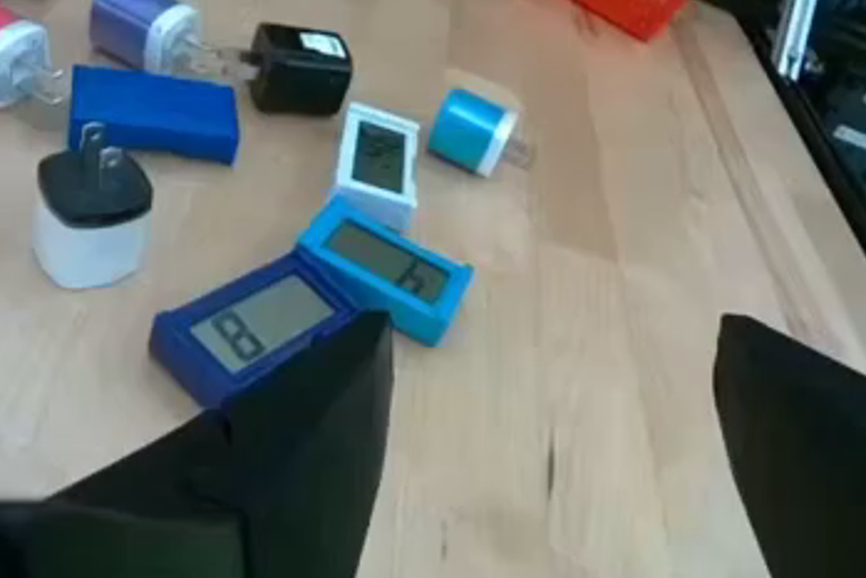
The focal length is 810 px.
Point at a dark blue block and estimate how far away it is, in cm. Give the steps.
Position in the image: (162, 112)
Edges: (69, 105), (237, 122)
Span in pixels = sqrt((237 - 69)**2 + (122 - 105)**2) = 169 px
True span ~ 6.2 cm
Depth = focal length * true span / span in pixels = 810 * 6.2 / 169 = 29.7 cm
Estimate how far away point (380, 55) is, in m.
0.454
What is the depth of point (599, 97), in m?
0.530
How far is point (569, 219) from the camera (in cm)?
40.6
